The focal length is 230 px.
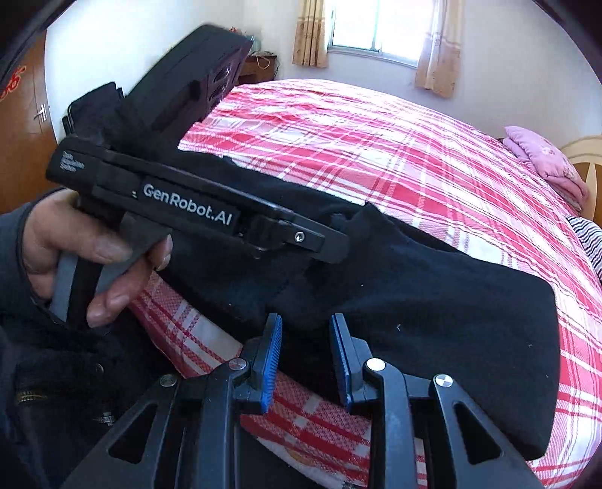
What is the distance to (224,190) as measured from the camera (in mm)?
67

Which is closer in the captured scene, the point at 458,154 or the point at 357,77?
the point at 458,154

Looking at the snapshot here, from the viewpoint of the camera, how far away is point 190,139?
358mm

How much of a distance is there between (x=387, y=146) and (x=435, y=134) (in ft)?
0.987

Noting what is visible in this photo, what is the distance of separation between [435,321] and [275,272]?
0.349 feet

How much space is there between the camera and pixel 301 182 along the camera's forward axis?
0.830ft

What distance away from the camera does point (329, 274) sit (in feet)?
0.446

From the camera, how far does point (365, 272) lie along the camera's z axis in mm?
130

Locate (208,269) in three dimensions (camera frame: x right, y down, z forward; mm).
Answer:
(-70, 9, 164)

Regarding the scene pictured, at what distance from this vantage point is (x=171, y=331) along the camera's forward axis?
152 mm

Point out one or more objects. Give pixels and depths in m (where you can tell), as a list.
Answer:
- wooden door (19,124)
- plaid cover (376,143): 0.373 m
- pants (433,320): 0.102 m

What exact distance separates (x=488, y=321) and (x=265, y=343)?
0.117 m

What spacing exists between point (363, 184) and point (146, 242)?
22.8 centimetres

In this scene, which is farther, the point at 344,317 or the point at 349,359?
the point at 344,317

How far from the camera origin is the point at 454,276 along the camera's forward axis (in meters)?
0.117

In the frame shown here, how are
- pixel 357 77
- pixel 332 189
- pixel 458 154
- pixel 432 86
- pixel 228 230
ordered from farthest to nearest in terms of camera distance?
pixel 357 77, pixel 432 86, pixel 458 154, pixel 332 189, pixel 228 230

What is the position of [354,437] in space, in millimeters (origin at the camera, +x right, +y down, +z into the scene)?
(27, 92, 90)

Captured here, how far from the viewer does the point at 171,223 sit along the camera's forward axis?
0.213ft
